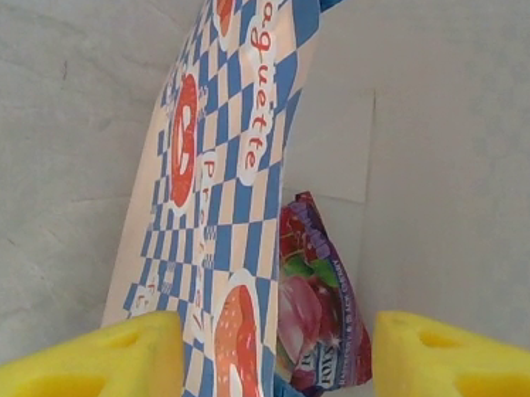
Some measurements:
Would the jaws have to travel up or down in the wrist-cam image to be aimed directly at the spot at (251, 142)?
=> Up
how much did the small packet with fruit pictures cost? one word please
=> unknown
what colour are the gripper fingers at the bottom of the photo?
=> bright yellow
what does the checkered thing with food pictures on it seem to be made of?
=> it looks like it's made of paper or thin plastic.
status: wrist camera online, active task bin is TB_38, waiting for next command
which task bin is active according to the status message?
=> the active task bin is TB_38.
